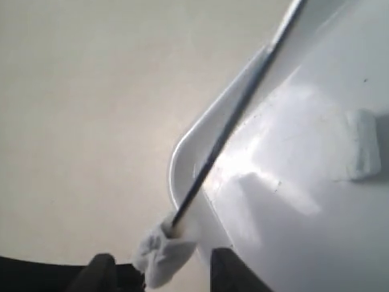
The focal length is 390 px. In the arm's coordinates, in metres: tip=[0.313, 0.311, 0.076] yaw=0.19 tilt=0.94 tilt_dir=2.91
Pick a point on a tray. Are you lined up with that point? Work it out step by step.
Tray: at (322, 240)
Spot straight below the gripper: (319, 249)
Offset right in the picture ≈ 0.001 m
Offset up in the picture ≈ 0.004 m
Picture right, in the arm's axes = (cos(yaw), sin(yaw)) = (cos(0.19), sin(0.19)) = (0.982, 0.189)
Picture up, in the arm's axes = (-sin(yaw), cos(yaw)) = (-0.189, 0.982)
Move = offset right × picture right + offset up × picture up = 0.001 × (0.982, 0.189) + 0.004 × (-0.189, 0.982) = (0.000, 0.004) m
Goal = tip + move = (0.313, 0.311) + (0.000, 0.004) = (0.313, 0.315) m
Distance to move = √(0.000² + 0.004²) = 0.004 m
Lined up (within 0.02 m)? 0.004 < 0.02, so yes
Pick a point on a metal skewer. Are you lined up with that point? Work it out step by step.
Metal skewer: at (231, 121)
Spot straight below the gripper: (319, 249)
Offset right in the picture ≈ -0.052 m
Offset up in the picture ≈ 0.062 m
Picture right, in the arm's axes = (cos(yaw), sin(yaw)) = (cos(0.19), sin(0.19)) = (0.982, 0.189)
Picture up, in the arm's axes = (-sin(yaw), cos(yaw)) = (-0.189, 0.982)
Move = offset right × picture right + offset up × picture up = -0.052 × (0.982, 0.189) + 0.062 × (-0.189, 0.982) = (-0.063, 0.051) m
Goal = tip + move = (0.313, 0.311) + (-0.063, 0.051) = (0.250, 0.362) m
Distance to move = √((-0.063)² + 0.051²) = 0.081 m
Lined up (within 0.02 m)? 0.081 ≥ 0.02, so no
